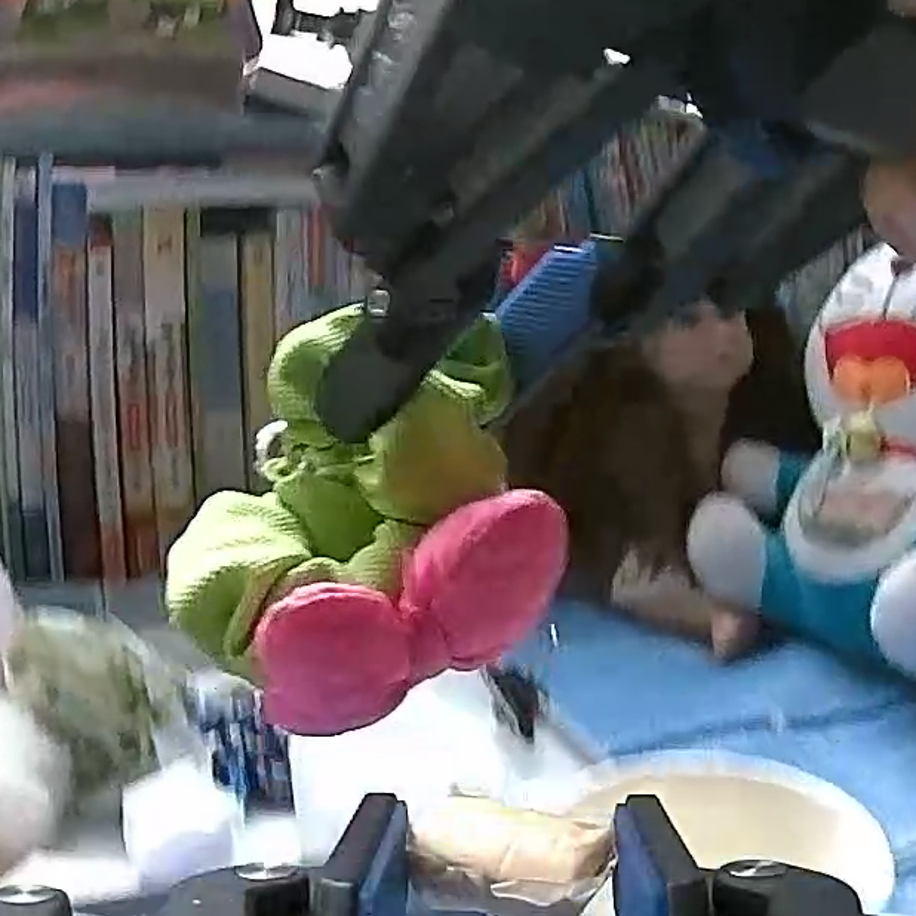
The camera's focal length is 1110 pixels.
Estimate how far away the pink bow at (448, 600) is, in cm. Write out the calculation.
Actual size ≈ 6.8 cm
Opposite edges: (261, 693), (567, 542)
Size in the image = √((567 - 261)² + (693 - 542)²) = 341 px
Distance from the camera = focal length × actual size / size in the image = 1110 × 6.8 / 341 = 22.1 cm
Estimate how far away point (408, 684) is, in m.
0.21
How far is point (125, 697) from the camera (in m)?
0.37
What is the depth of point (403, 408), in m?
0.22
